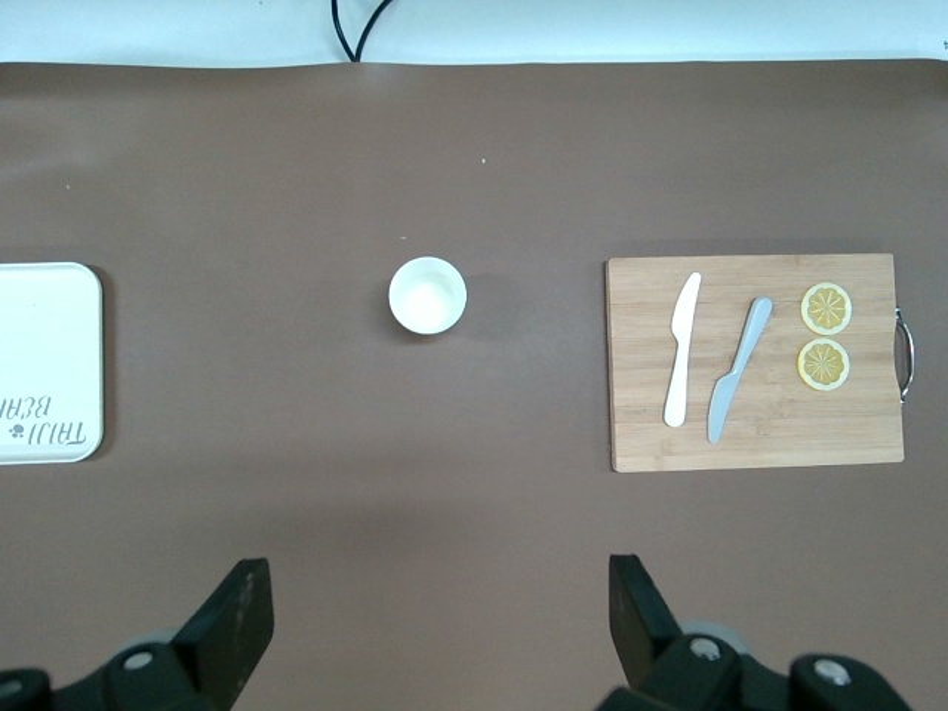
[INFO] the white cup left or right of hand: left
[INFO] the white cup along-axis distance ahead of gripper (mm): 438
